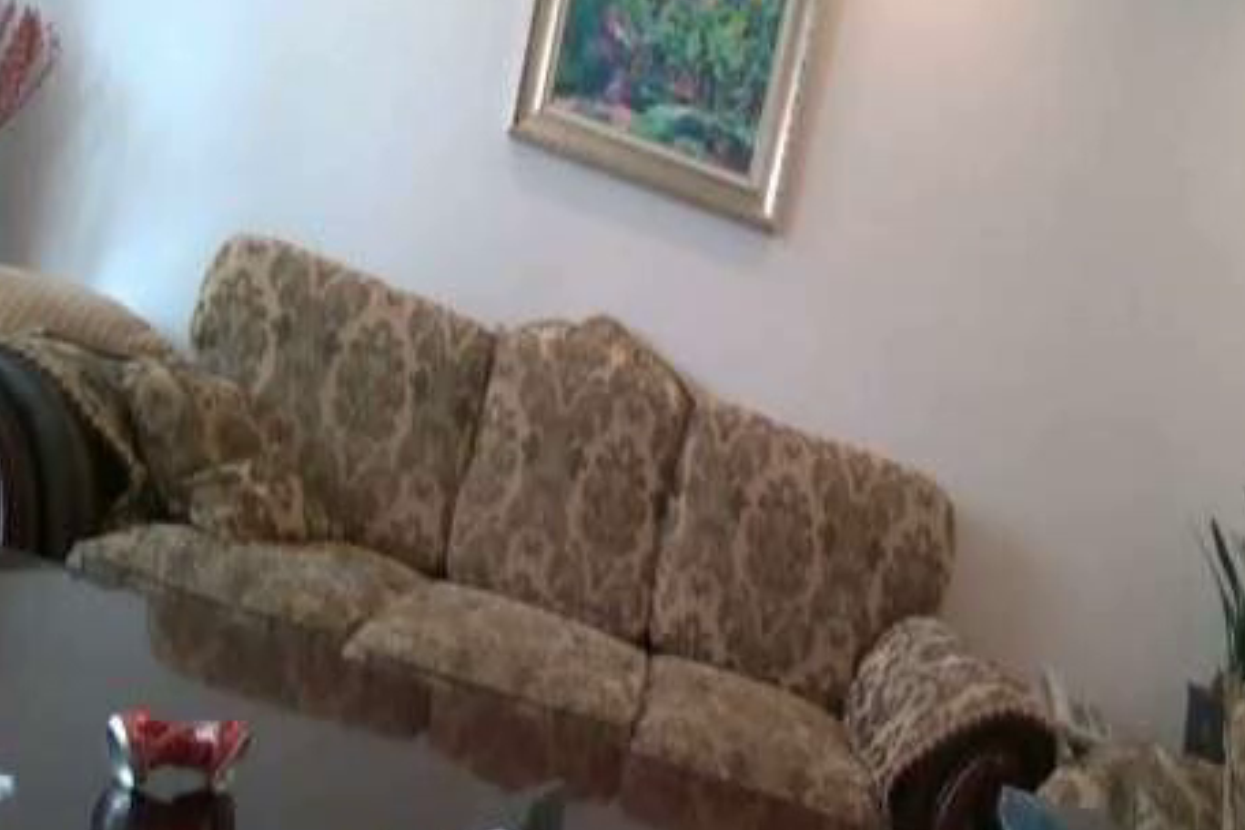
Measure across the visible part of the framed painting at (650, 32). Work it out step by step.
True size: about 78.6 cm
Endpoints: (536, 10), (807, 62)
Apparent size = sqrt((807 - 536)^2 + (62 - 10)^2) = 276 px
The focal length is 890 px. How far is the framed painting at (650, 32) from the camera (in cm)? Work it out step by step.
Depth = focal length * true size / apparent size = 890 * 78.6 / 276 = 253.5 cm
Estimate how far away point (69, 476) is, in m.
1.699
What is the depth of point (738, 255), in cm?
261.2
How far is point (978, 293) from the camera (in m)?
2.646
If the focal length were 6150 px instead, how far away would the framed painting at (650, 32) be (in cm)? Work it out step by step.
Depth = focal length * true size / apparent size = 6150 * 78.6 / 276 = 1751.4 cm
